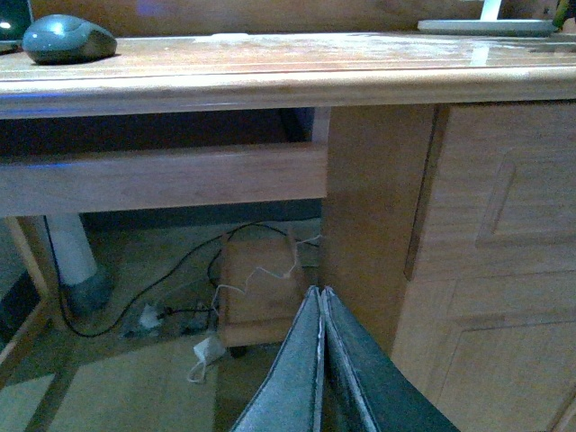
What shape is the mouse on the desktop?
Rounded, like a smooth oval dome

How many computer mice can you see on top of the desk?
I can see one computer mouse on the desk.

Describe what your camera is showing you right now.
I see a wooden desk with a mouse on top, a cabinet section on the right, and cables on the floor underneath, with a dark pointed part of my gripper in the foreground.

For my depth test, please say which of the point at [78, 386] and the mouse at [68, 38] is the farther object.
the point at [78, 386]

Determine whether the drawer cabinet at [504, 253] is positioned at a distance of less than 20 centimetres from the camera. Reply YES or NO.
NO

